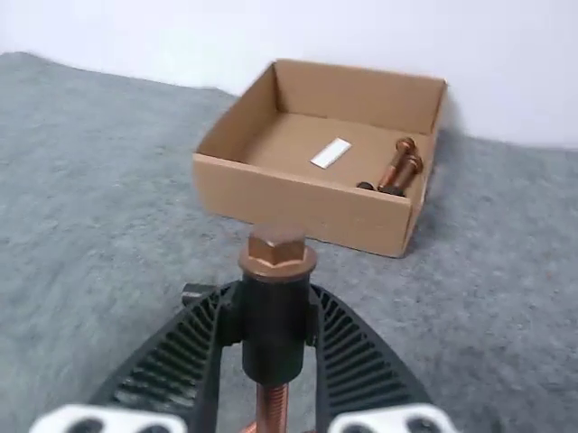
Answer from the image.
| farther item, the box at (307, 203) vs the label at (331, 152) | the label |
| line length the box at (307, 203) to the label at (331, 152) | 0.114m |
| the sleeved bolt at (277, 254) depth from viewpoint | 0.111m |
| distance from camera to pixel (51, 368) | 0.287m |
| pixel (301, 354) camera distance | 0.127m |
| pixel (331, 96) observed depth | 0.459m |
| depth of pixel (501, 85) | 0.415m |
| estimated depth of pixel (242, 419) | 0.260m |
